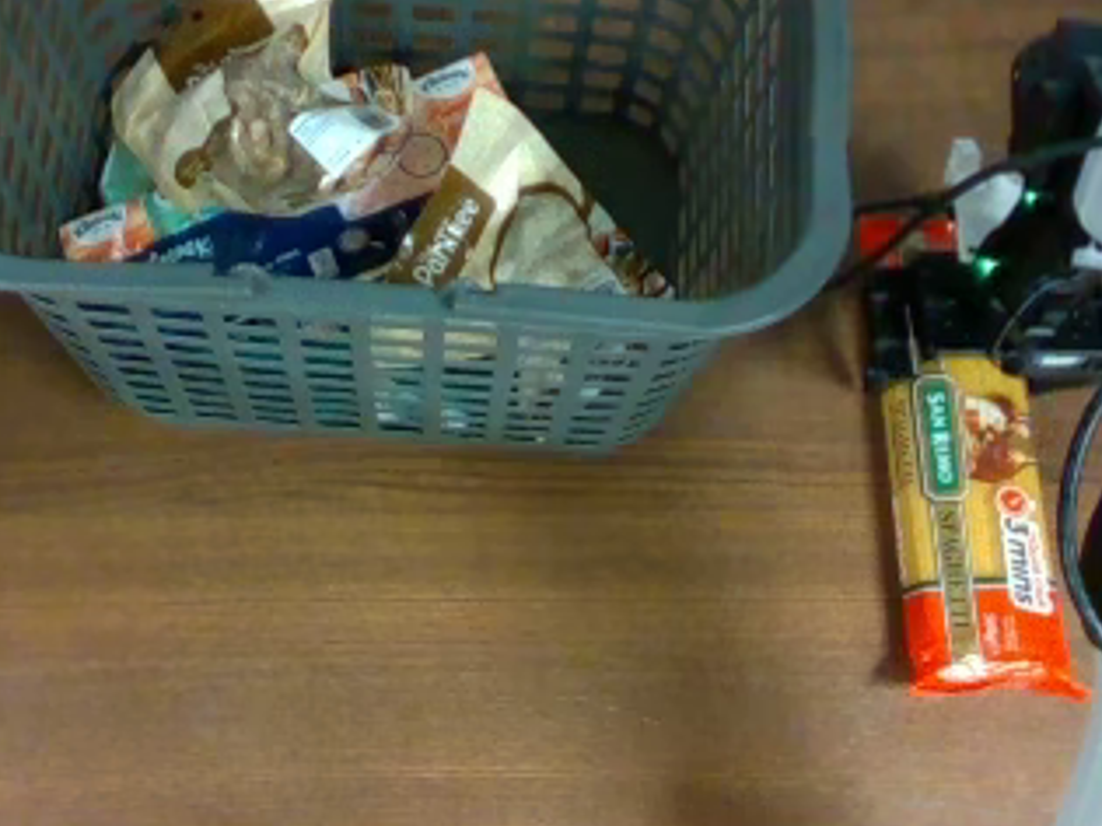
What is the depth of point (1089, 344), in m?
0.869
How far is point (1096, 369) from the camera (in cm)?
87.8
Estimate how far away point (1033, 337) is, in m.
0.859
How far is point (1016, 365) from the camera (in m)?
0.877
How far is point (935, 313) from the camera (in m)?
0.874
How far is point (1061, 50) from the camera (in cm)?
80.9
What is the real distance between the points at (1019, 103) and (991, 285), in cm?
9.5
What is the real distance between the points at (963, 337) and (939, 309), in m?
0.020
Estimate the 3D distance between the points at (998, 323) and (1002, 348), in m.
0.017
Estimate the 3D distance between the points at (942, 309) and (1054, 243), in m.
0.096
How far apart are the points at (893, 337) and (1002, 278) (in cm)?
7.6
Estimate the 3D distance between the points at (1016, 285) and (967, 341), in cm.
5.0
